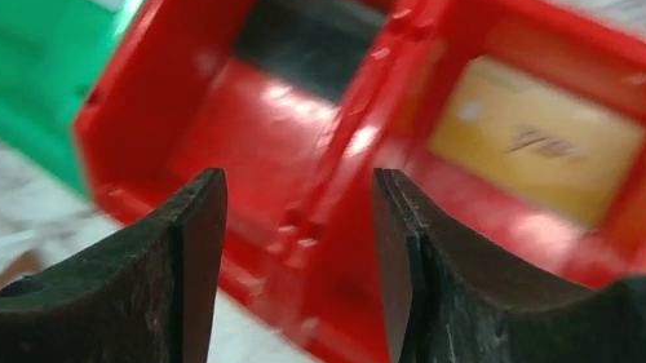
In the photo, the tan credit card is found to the right of the gripper.
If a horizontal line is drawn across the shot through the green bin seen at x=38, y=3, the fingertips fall below it.
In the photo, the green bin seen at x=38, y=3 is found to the left of the gripper.
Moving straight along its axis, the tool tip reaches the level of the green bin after 193 mm.
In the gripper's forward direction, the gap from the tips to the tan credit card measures 81 mm.
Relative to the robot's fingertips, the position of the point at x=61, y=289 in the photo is lower.
